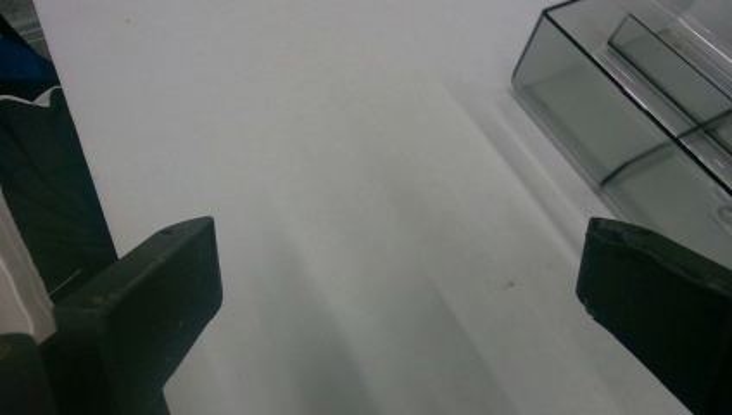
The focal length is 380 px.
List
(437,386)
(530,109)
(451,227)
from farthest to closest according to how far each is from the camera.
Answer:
(530,109) > (451,227) > (437,386)

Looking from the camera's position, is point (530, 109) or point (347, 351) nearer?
point (347, 351)

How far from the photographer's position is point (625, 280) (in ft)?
0.253

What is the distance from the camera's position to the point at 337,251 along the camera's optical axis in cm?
14.6

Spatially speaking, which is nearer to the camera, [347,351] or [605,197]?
[347,351]

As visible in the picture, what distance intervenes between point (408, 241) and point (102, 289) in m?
0.107

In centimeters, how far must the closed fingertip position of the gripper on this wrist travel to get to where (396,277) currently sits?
3.5

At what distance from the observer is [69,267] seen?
240mm

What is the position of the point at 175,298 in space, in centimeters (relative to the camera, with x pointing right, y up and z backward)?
(-3.6, -1.7, -7.2)

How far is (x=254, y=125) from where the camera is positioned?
17.0 centimetres

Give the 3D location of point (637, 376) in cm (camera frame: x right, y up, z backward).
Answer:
(9.6, -5.8, -13.0)

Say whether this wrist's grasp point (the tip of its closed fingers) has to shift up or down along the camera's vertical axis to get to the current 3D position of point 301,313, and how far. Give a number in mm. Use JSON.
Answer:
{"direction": "down", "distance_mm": 30}

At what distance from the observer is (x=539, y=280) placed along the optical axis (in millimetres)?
143

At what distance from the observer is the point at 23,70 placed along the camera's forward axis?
0.292 meters

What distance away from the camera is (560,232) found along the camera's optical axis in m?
0.152

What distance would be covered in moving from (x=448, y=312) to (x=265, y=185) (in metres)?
0.089

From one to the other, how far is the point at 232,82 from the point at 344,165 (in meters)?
0.072

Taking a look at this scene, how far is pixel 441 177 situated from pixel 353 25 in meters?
0.100

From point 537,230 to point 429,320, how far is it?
5.9 cm

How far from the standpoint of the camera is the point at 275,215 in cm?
15.2

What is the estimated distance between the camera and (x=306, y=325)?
134mm

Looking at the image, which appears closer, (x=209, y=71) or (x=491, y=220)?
(x=491, y=220)

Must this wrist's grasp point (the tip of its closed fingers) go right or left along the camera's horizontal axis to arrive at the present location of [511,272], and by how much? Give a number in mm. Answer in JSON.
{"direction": "right", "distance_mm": 48}

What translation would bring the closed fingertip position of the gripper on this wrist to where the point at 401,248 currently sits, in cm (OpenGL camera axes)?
(0.5, -0.7, -3.5)

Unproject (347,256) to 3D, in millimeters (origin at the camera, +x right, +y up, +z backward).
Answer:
(-6, -19, -145)

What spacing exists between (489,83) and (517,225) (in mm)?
76

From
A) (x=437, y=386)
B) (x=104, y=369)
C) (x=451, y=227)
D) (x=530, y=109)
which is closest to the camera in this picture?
(x=104, y=369)
